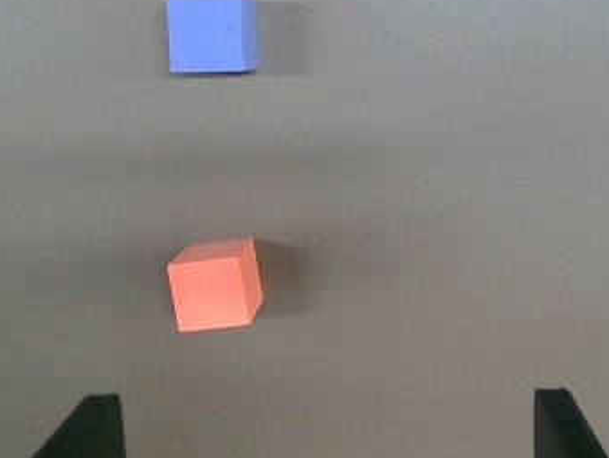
Q1. Can you tell me how I should move the hand, sideways, vertically and forward or back, to get to the blue block at pixel <213, 29>? Roughly is fine.
A1. Left: 4 in, up: 4 in and forward: 16 in.

Q2. How far does the camera sit from the orange block at pixel <217, 289>? Roughly is fine.
A2. 23 in.

Q3. How should I move, left or right, to get my gripper in line with the orange block at pixel <217, 289>?
A3. Left.

